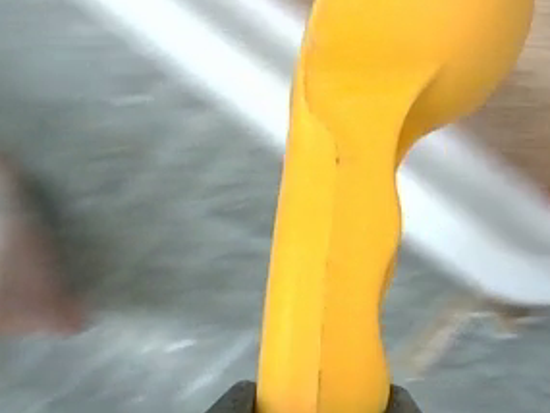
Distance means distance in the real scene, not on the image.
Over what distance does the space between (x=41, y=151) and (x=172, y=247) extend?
9.4cm

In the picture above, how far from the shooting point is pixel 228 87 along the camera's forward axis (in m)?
0.330

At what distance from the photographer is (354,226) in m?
0.132

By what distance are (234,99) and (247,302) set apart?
0.482 ft

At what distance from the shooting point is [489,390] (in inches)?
16.38

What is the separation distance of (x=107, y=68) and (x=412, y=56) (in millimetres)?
337

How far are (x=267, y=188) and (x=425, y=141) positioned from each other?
186 mm

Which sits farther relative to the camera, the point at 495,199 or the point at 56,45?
the point at 56,45

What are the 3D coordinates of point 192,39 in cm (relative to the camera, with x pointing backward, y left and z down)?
(-33.2, 3.4, -6.9)

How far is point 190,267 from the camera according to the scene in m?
0.444

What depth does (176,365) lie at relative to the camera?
1.454ft

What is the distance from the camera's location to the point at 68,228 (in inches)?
17.91

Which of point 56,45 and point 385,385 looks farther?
point 56,45

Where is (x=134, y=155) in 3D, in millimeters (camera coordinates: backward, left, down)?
(-451, 80, -28)

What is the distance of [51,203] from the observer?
457 mm

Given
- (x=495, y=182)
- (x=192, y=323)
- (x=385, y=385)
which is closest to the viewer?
(x=385, y=385)

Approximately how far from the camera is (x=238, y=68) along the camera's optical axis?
329mm

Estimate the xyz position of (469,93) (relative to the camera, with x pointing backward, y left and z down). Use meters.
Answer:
(-0.150, -0.039, -0.022)

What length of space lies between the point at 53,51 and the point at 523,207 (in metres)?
0.306

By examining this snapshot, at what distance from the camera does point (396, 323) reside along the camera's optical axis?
1.394 feet

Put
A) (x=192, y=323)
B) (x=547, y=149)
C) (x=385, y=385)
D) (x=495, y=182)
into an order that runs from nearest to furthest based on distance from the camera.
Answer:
1. (x=385, y=385)
2. (x=495, y=182)
3. (x=547, y=149)
4. (x=192, y=323)

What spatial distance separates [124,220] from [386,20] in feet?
1.075

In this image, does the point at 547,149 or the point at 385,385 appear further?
the point at 547,149
